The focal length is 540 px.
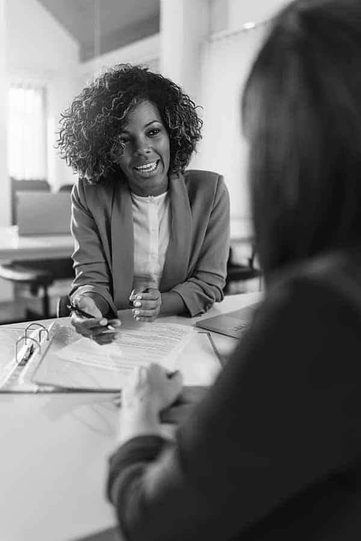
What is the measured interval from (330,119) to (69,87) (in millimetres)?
6345

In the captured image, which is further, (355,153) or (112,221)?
(112,221)

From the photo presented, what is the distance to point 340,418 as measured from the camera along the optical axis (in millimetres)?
412

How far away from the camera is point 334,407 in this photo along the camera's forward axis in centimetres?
41

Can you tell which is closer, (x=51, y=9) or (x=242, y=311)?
(x=242, y=311)

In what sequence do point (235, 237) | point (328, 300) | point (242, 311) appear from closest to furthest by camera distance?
point (328, 300) < point (242, 311) < point (235, 237)

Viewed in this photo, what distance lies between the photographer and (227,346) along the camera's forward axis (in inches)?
46.6

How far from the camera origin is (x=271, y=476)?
1.40 feet

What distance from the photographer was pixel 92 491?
0.65m

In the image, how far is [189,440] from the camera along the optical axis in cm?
44

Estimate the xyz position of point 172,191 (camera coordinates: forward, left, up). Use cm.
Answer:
(164, 2, 24)

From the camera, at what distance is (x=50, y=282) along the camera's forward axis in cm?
314

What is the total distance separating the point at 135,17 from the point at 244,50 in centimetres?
159

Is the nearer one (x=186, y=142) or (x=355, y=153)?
(x=355, y=153)

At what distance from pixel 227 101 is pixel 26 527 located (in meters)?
4.58

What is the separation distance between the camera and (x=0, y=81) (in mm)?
4113

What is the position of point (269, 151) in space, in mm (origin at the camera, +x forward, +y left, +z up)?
(458, -75, 100)

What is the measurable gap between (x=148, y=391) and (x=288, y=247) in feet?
1.24

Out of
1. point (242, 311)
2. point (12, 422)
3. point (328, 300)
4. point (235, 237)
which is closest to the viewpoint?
point (328, 300)

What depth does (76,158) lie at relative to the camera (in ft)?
5.45

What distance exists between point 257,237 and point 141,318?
3.00 ft

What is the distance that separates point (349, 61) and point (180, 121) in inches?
49.3

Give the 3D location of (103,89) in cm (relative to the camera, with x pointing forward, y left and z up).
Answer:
(160, 23, 54)
